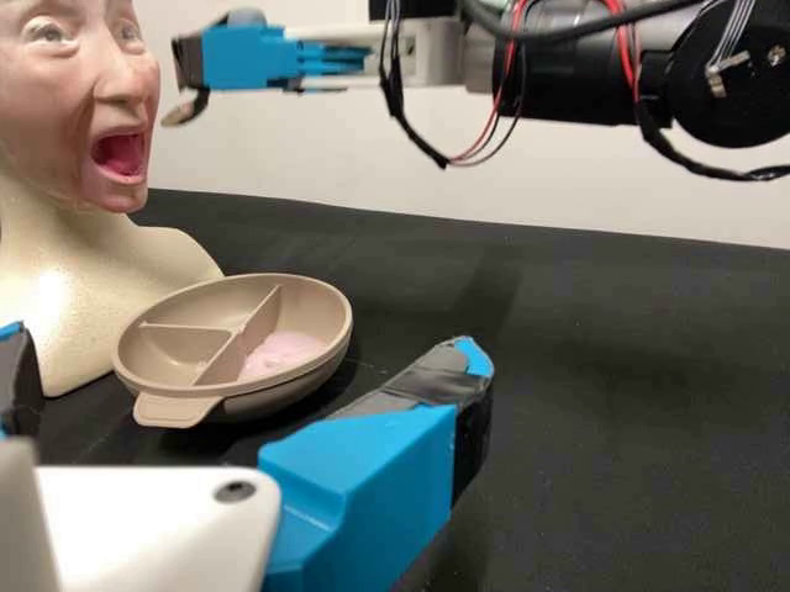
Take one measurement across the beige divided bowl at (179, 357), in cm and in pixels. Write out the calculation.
True size ≈ 15.4 cm
Opposite edges: (116, 372), (351, 325)
Apparent size = √((351 - 116)² + (372 - 325)²) = 240 px
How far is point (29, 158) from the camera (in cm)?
37.1
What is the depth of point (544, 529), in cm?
29.2
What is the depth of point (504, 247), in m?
0.579
